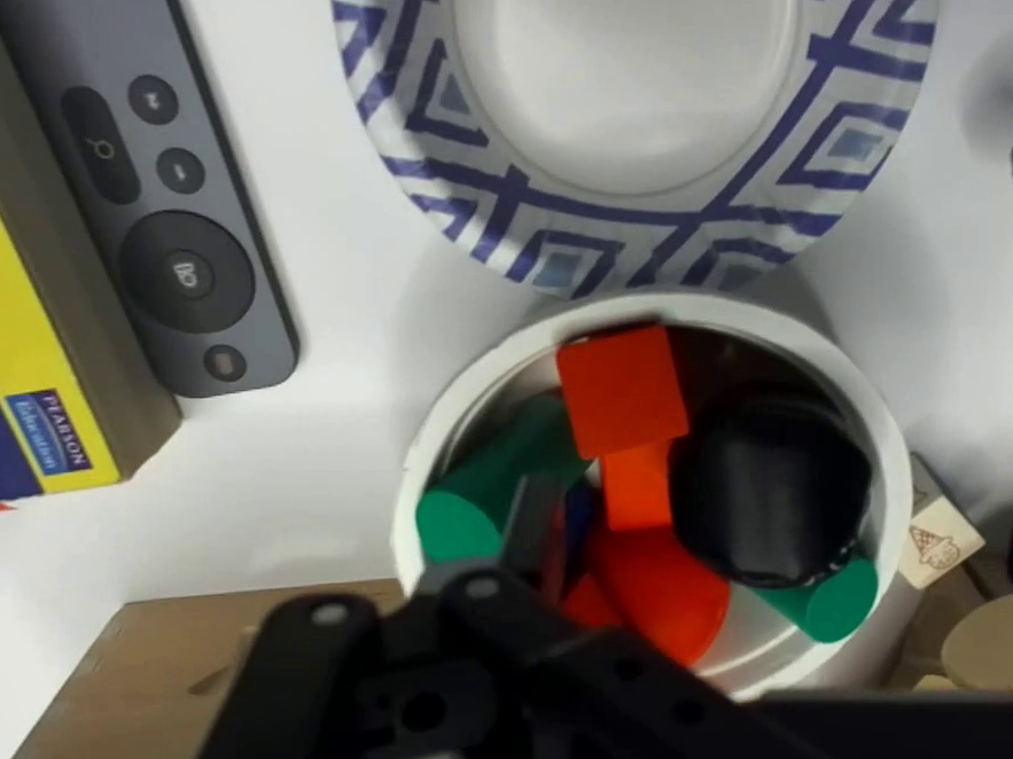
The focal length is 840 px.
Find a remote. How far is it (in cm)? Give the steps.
Position in the image: (157, 192)
Edges: (82, 212), (229, 147)
Apparent span = √((229 - 82)² + (212 - 147)²) = 161 px
True span ≈ 4.8 cm
Distance = focal length · true span / apparent span = 840 · 4.8 / 161 = 25.0 cm
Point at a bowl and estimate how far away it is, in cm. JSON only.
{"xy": [438, 425], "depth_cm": 23.0}
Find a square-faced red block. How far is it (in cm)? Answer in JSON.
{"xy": [622, 391], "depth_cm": 21.6}
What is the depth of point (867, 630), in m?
0.35
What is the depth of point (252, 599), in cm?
31.9
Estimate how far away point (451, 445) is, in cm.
23.9
